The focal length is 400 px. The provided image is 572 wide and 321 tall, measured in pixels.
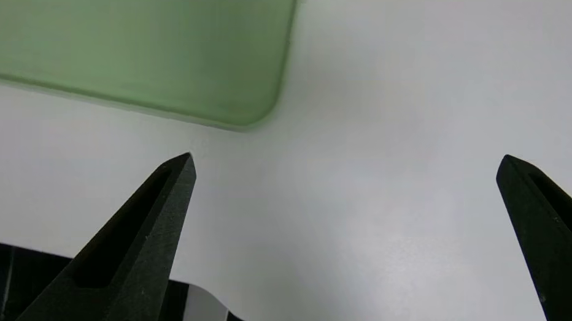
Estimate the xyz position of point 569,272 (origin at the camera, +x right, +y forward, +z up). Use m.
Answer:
(0.060, 0.079, -0.024)

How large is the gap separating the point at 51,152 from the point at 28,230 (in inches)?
2.97

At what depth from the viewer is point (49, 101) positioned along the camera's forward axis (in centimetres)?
36.3

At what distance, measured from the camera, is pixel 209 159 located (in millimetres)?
349

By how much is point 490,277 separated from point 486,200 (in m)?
0.07

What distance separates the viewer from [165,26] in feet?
1.14

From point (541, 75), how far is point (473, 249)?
0.507 ft

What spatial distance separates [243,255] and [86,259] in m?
0.28

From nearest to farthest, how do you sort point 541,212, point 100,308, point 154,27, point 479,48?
1. point 100,308
2. point 541,212
3. point 479,48
4. point 154,27

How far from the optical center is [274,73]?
0.34 meters

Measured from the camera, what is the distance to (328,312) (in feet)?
1.12

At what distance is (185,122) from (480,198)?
0.26m

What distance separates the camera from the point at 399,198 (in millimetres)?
333

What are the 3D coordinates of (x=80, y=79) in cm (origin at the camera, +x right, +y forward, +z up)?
(-17.6, 35.7, 6.9)

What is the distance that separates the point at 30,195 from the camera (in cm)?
36.8

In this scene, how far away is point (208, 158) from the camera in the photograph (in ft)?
1.15

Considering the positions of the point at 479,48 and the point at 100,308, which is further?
the point at 479,48

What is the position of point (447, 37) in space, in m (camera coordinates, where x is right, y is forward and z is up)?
(0.133, 0.326, 0.101)

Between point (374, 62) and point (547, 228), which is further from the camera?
point (374, 62)

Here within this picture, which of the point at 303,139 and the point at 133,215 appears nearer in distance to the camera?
the point at 133,215

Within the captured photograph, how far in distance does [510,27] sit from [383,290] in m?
0.24

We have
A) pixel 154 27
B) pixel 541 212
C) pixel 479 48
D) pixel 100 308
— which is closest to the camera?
pixel 100 308

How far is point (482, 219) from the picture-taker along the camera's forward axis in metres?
0.33
